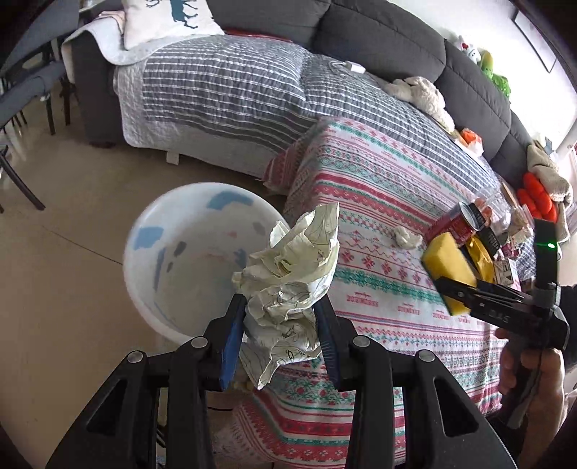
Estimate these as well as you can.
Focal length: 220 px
[request] Depth reading at pixel (325, 83)? [centimeters] No need to be exact. Use a full sentence.
[reply] The distance between the lens and pixel (325, 83) is 41 cm.
[request] Measure pixel (410, 89) to pixel (114, 332), straight line. [centimeters] No need to be exact. Use a full sentence.
[reply] A straight line from pixel (410, 89) to pixel (114, 332) would be 110 cm long.
[request] For this image, determine the depth of pixel (410, 89). [centimeters] No need to be exact. Use a full sentence.
[reply] Relative to the camera, pixel (410, 89) sits at a depth of 51 cm.
[request] Camera distance of pixel (377, 112)? [centimeters] No need to be exact. Use a full sentence.
[reply] Measured from the camera, pixel (377, 112) is 42 cm away.
[request] distance from pixel (377, 112) to pixel (237, 65)? [centimeters] No need to be exact. Use a full sentence.
[reply] The Euclidean distance from pixel (377, 112) to pixel (237, 65) measures 34 cm.
